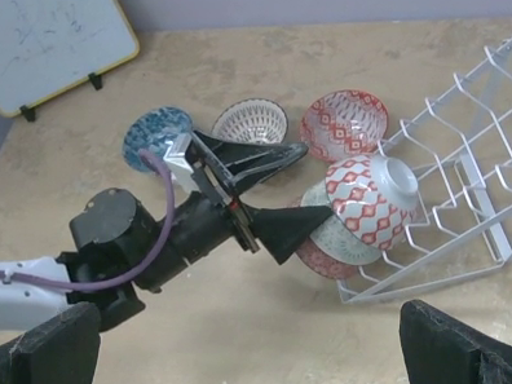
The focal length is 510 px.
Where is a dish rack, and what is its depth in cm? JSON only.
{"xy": [497, 151], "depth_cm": 65.9}
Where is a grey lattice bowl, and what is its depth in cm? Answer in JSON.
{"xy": [252, 120], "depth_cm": 75.9}
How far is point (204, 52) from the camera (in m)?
0.898
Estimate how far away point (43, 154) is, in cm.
92.1
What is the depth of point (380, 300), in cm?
62.7
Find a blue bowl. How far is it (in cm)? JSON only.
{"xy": [158, 127], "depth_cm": 81.2}
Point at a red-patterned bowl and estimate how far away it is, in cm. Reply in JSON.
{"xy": [344, 123], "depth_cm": 72.7}
